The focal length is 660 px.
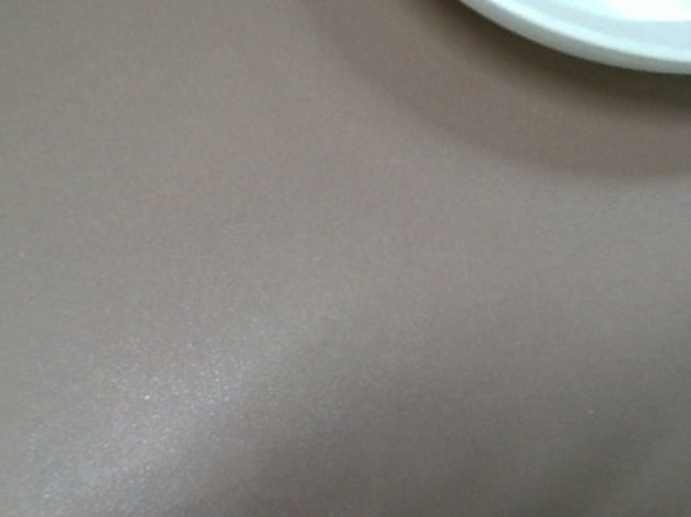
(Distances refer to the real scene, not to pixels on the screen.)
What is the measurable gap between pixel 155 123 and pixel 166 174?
0.016 meters

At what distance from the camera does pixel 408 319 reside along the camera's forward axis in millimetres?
172

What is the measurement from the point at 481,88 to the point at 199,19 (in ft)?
0.277

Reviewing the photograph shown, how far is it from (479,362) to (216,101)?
103 millimetres

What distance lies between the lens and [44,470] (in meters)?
0.154

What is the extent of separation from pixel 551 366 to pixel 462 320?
0.084 ft

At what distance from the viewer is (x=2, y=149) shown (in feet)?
0.591

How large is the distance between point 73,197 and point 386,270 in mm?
88

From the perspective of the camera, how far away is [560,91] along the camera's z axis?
0.640 feet

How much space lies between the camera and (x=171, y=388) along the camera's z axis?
163 mm

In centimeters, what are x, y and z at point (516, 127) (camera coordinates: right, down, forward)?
(4.8, -3.7, 19.1)

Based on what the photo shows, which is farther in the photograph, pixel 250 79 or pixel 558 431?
pixel 250 79

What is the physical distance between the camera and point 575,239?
18.2 centimetres

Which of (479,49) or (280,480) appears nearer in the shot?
(280,480)

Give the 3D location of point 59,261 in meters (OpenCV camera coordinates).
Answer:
(-0.077, 0.001, 0.171)

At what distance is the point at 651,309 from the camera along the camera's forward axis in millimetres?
177

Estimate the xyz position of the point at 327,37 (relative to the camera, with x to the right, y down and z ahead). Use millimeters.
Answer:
(-5, -64, 196)

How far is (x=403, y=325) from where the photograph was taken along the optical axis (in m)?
0.171

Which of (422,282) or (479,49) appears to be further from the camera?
(479,49)

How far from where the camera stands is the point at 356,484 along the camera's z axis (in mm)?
158

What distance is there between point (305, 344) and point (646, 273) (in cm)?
9.3
